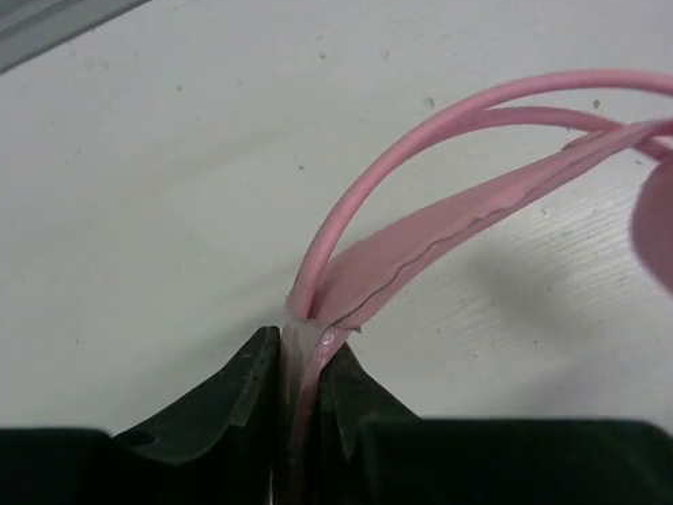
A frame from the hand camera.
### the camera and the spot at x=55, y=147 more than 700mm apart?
no

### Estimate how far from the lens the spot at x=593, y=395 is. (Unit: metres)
0.333m

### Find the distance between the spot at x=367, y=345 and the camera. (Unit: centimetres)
35.2cm

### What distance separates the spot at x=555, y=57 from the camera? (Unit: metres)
0.362m

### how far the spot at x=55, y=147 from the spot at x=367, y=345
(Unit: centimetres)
27.5cm

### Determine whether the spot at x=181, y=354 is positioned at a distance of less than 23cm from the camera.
no

